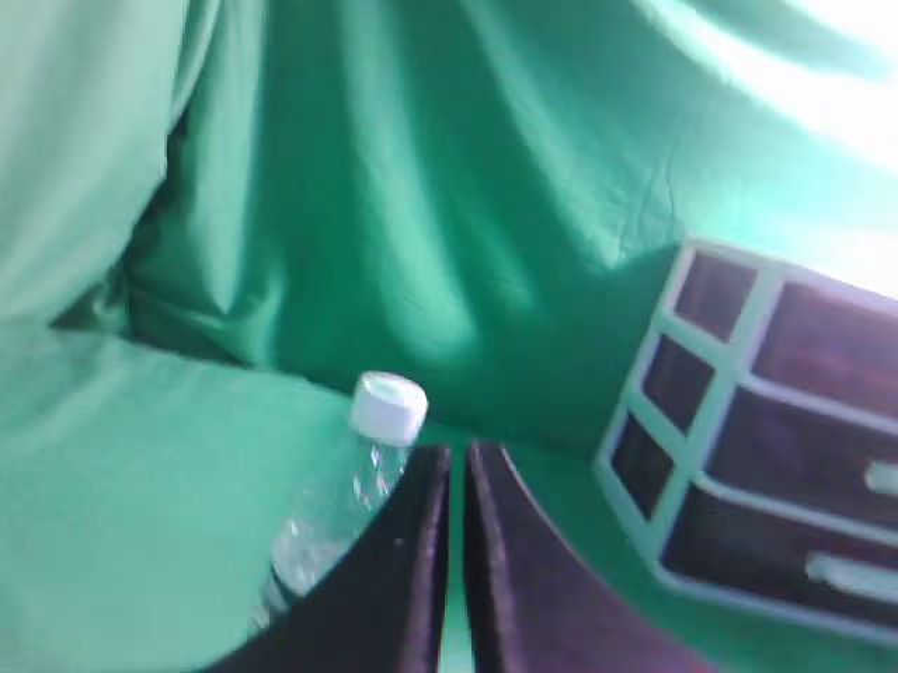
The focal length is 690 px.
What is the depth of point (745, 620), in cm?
57.9
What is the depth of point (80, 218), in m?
0.63
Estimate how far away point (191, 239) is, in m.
0.70
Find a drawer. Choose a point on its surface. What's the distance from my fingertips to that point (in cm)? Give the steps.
Where the fingertips would meet: at (462, 495), depth ≈ 12.0 cm
Drawer: at (765, 554), depth ≈ 58.4 cm
Forward = object depth - fingertip depth = 58.4 - 12.0 = 46.4 cm
Right of the fingertips ≈ 26.3 cm
Down from the fingertips ≈ 17.0 cm
Straight-line distance = sqrt(forward^2 + right^2 + down^2) = sqrt(46.4^2 + 26.3^2 + 17.0^2) = 56.0 cm
